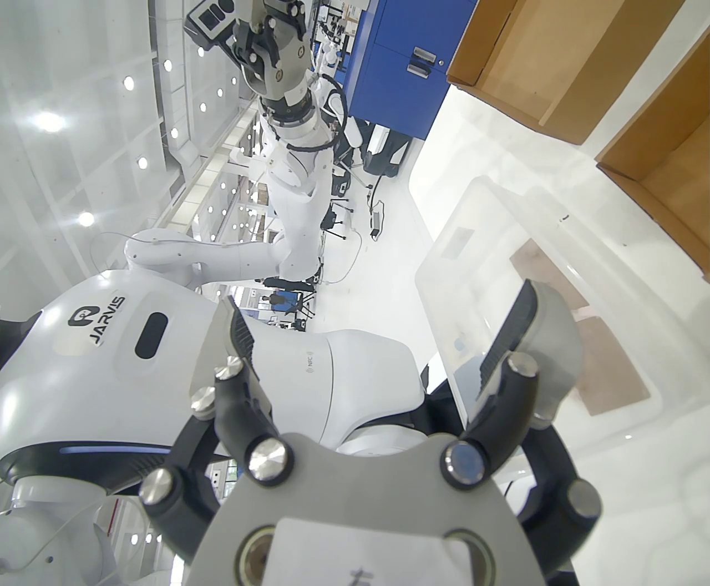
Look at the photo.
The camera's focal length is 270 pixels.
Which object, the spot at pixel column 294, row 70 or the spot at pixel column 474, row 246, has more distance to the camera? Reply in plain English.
Of the spot at pixel column 294, row 70 and the spot at pixel column 474, row 246, the camera is farther from the spot at pixel column 474, row 246.
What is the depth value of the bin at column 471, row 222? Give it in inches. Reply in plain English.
The estimated depth of the bin at column 471, row 222 from the camera is 15.4 in.
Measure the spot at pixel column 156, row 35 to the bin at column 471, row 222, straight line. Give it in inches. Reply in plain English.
The real-world distance between the spot at pixel column 156, row 35 and the bin at column 471, row 222 is approximately 231.5 in.
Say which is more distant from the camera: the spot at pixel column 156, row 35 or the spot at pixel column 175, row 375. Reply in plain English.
Of the spot at pixel column 156, row 35 and the spot at pixel column 175, row 375, the one with the larger depth is the spot at pixel column 156, row 35.
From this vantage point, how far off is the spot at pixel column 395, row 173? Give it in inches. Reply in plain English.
The camera depth at the spot at pixel column 395, row 173 is 99.0 in.
